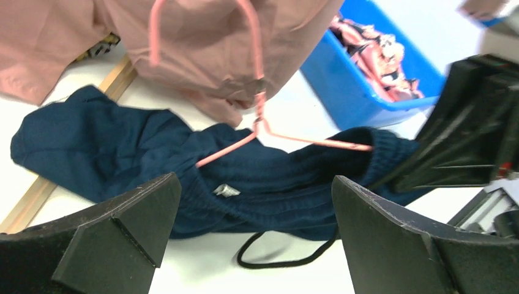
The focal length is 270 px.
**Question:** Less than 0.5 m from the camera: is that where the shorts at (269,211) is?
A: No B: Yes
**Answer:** B

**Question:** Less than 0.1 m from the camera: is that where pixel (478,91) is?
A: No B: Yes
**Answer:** A

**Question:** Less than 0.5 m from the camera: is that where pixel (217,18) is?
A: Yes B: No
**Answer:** A

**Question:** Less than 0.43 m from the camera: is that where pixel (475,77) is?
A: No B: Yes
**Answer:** B

